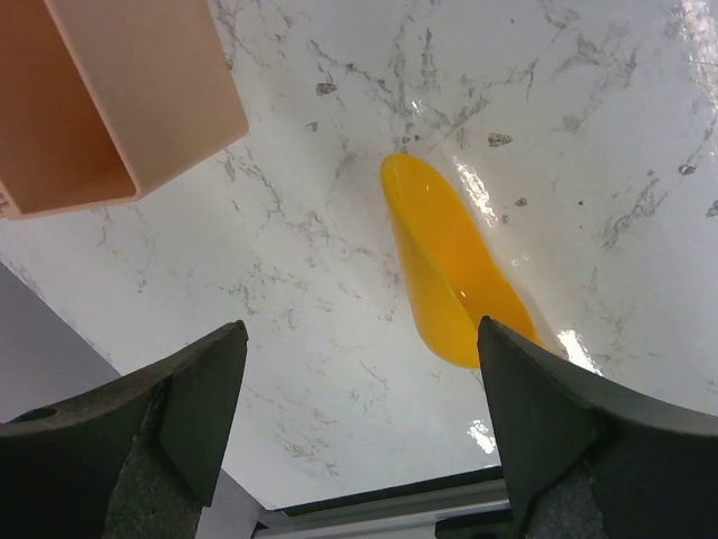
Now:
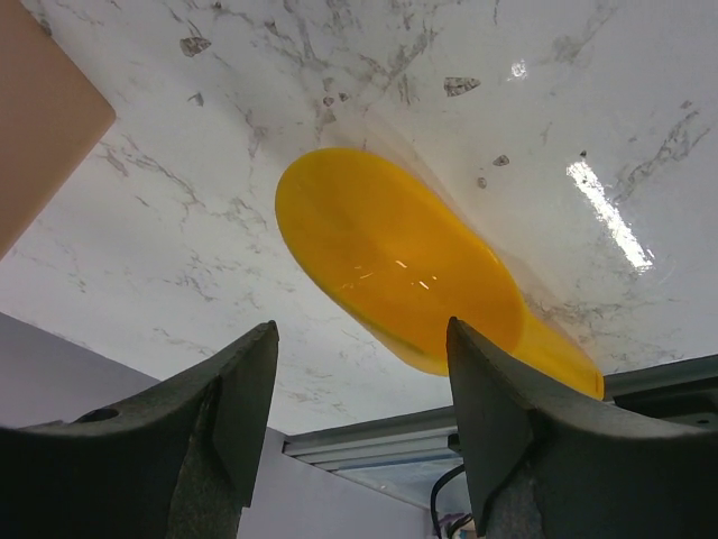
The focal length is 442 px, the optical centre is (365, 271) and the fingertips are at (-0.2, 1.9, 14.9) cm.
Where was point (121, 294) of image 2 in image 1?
[173, 299]
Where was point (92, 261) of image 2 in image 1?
[165, 258]
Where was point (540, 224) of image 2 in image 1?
[546, 262]
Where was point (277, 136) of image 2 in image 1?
[361, 162]
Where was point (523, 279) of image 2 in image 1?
[532, 314]
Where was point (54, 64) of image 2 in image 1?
[226, 86]
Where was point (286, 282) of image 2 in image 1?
[327, 300]
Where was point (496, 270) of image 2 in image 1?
[513, 298]
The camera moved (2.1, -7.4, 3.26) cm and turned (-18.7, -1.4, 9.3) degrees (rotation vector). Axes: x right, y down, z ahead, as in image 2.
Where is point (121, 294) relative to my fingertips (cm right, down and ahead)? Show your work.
Match in image 1: (173, 299)
Lens distortion: small
With the camera's turn undone = (173, 299) rotated by (18.7, 1.4, -9.3) degrees = (177, 184)
Disparity in y = 184 - 294 = -110 px
Pixels from centre = 184 - 271 = -87 px
Depth = (focal length * move down - pixels from centre * move ahead) / disparity = (442 * (-7.4) - (-87) * 3.26) / (-110) = (-3270.8 - (-283.62)) / (-110) = -2987.18 / (-110) = 27.2 cm
Right of the camera ~ -15.2 cm
Down from the camera ~ 1.5 cm
Offset = (right, down, depth) - fingertips = (-15.2, 1.5, 27.2) - (-0.2, 1.9, 14.9) = (-15.0, -0.4, 12.3) cm
If I closed now, would that point be between the fingertips? no
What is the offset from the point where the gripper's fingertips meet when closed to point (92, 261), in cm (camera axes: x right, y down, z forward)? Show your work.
Match in image 1: (165, 258)
Lens distortion: small
With the camera's turn undone = (165, 258) rotated by (18.7, 1.4, -9.3) degrees = (156, 143)
Disparity in y = 143 - 261 = -118 px
Pixels from centre = 143 - 271 = -128 px
Depth = (focal length * move down - pixels from centre * move ahead) / disparity = (442 * (-7.4) - (-128) * 3.26) / (-118) = (-3270.8 - (-417.28)) / (-118) = -2853.52 / (-118) = 24.2 cm
Right of the camera ~ -15.2 cm
Down from the camera ~ -0.6 cm
Offset = (right, down, depth) - fingertips = (-15.2, -0.6, 24.2) - (-0.2, 1.9, 14.9) = (-15.0, -2.5, 9.3) cm
If I closed now, would that point be between the fingertips? no
